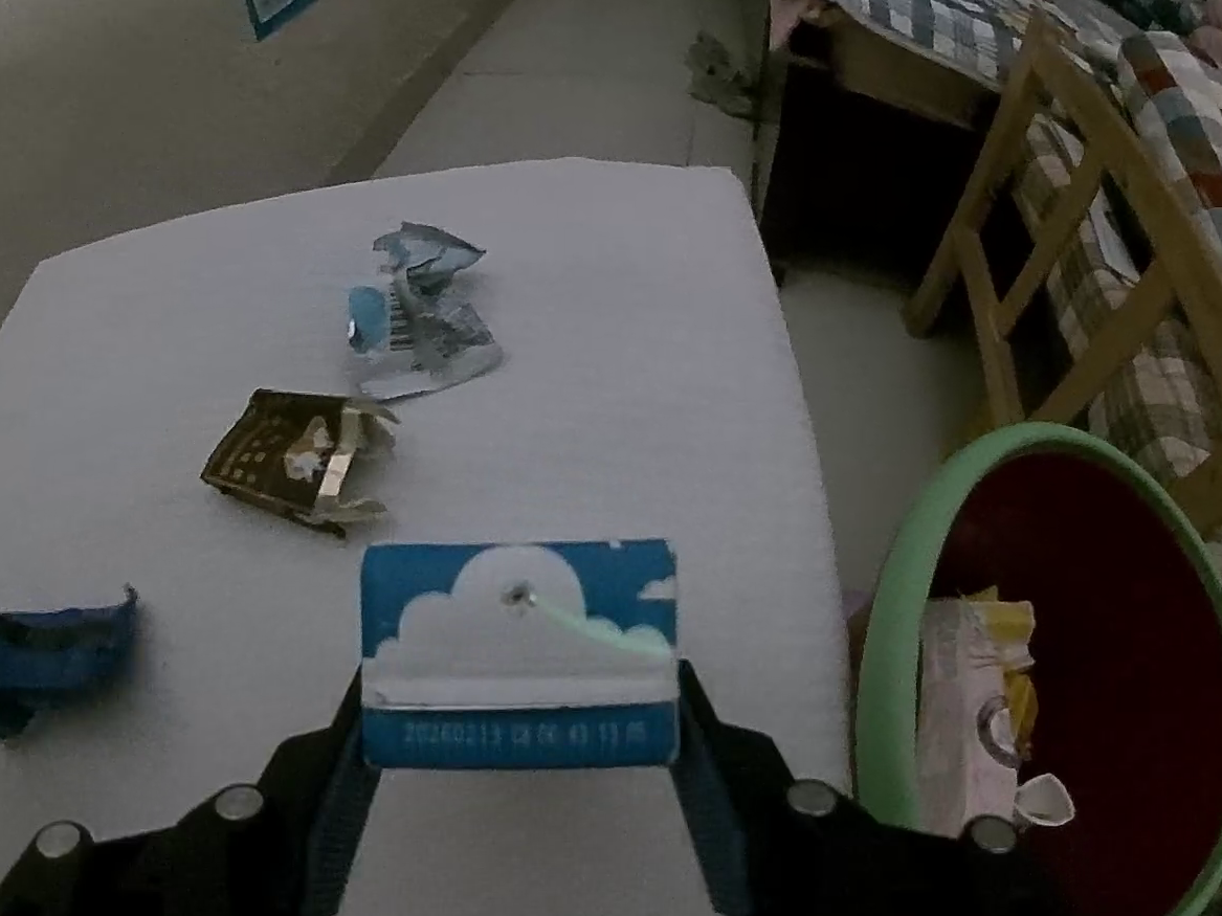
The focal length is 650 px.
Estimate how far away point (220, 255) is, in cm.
35.2
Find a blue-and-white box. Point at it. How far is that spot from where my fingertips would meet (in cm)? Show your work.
Where the fingertips would meet: at (530, 692), depth ≈ 12.9 cm
Blue-and-white box: at (497, 653), depth ≈ 9.3 cm
Forward = object depth - fingertip depth = 9.3 - 12.9 = -3.6 cm
Right of the fingertips ≈ -0.5 cm
Down from the fingertips ≈ -1.6 cm
Total distance = √(forward² + right² + down²) = √((-3.6)² + (-0.5)² + (-1.6)²) = 4.0 cm
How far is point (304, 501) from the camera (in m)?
0.24
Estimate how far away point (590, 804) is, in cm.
20.5
